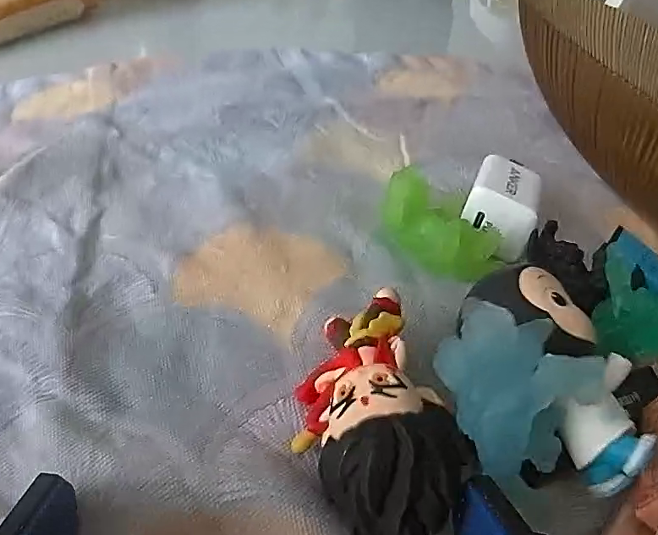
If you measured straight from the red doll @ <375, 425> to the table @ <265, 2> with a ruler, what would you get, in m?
about 0.370 m

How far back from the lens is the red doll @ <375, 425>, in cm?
about 11.0 cm

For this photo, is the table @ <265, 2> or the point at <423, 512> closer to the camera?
the point at <423, 512>

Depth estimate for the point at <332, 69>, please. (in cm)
about 28.7 cm

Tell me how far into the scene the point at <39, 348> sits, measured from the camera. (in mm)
about 134 mm

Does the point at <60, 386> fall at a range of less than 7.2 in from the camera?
yes

